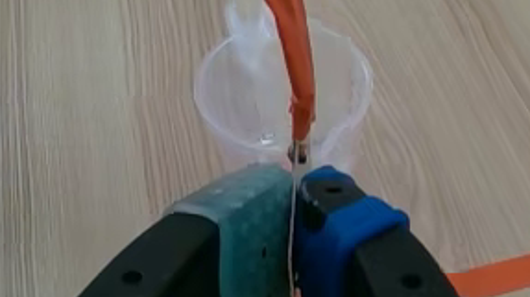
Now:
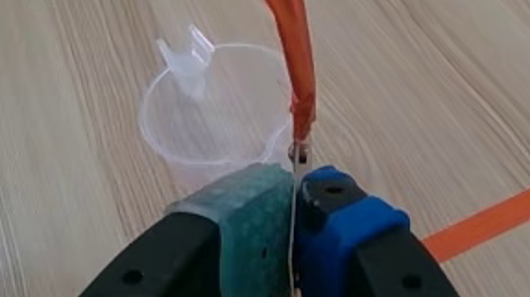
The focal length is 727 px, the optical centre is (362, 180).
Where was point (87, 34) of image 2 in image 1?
out of view
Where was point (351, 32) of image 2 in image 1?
[421, 37]
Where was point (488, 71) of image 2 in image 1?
out of view
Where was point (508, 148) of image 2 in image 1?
out of view
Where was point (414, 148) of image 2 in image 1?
[467, 173]
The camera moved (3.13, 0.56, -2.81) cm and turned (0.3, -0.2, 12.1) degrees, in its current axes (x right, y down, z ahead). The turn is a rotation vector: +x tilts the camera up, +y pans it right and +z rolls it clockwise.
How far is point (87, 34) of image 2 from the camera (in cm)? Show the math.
Same point in image 1: out of view, so can't triangulate
Depth ≈ 59.7 cm
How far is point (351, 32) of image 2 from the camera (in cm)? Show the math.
Same point in image 1: (421, 37)
Lens distortion: small
Corrected for the turn = (421, 37) rotated by (-0.3, 0.2, -12.1) degrees = (393, 31)
Disparity in x = 393 - 351 = 42 px
Pixels from centre = 393 - 362 = 31 px
Depth = (focal length · move right - pixels from centre · move ahead) / disparity = (727 · 3.13 - 31 · (-2.81)) / 42 = (2275.51 - (-87.11)) / 42 = 2362.62 / 42 = 56.3 cm
